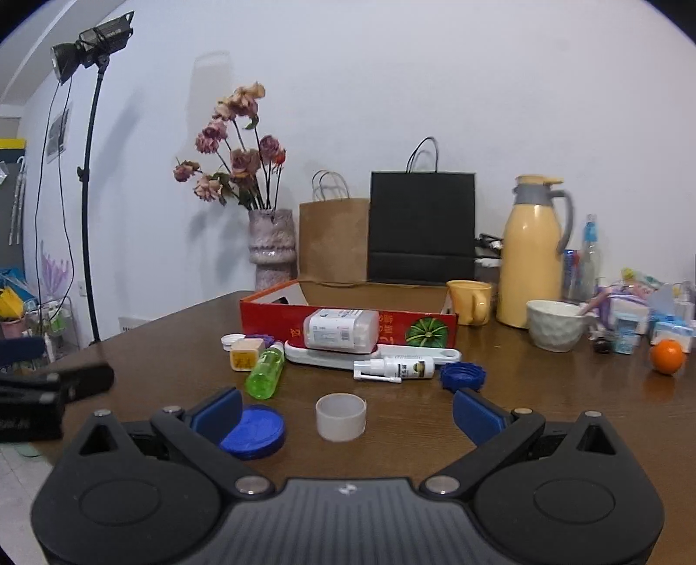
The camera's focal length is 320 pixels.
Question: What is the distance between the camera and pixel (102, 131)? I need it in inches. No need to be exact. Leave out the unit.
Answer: 41

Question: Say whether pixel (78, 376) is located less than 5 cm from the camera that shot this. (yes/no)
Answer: no

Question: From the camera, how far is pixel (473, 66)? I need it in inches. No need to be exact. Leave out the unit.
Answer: 26

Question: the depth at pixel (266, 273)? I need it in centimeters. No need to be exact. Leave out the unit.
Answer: 85

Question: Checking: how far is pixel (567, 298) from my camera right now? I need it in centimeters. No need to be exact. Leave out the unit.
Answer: 64

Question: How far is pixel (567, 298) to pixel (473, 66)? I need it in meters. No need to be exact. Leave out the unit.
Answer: 0.67

